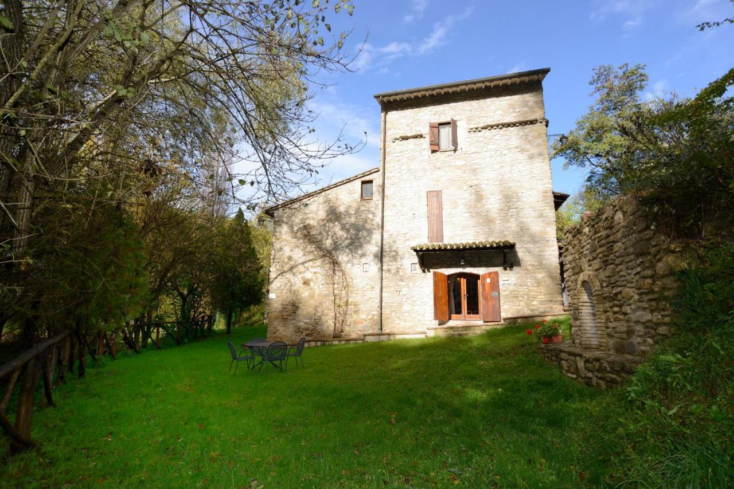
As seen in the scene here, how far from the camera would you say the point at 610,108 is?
1777 cm

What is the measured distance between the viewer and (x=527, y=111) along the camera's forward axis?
13352mm

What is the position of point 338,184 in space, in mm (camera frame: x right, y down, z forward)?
(-1158, -2444, 14734)

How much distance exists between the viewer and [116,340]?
11344mm

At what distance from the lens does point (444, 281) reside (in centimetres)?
1288

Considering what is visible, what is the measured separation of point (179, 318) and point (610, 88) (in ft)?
75.4

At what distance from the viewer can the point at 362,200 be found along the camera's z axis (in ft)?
47.6

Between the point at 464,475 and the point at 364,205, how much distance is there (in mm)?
11878

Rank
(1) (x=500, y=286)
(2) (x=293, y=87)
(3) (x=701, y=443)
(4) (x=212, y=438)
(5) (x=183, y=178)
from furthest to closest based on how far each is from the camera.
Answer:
(1) (x=500, y=286) > (2) (x=293, y=87) > (5) (x=183, y=178) > (4) (x=212, y=438) > (3) (x=701, y=443)

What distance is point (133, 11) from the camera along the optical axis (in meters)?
5.36

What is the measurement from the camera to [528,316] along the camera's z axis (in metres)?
11.5

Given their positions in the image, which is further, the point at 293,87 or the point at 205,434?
the point at 293,87

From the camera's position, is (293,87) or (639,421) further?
(293,87)

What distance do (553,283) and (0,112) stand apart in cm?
1311

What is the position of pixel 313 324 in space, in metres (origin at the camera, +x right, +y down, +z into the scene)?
(-2.08, 3.13, 14.02)

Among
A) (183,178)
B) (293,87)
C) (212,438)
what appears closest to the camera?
(212,438)

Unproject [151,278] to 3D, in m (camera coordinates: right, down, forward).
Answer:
(-7.56, 1.19, 12.65)

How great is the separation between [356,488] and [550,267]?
1108 centimetres

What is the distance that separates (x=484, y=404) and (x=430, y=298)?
26.6 feet

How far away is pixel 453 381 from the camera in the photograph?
6344 mm

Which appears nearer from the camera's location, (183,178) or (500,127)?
(183,178)

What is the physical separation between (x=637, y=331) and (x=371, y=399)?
147 inches

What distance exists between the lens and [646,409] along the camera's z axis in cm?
316
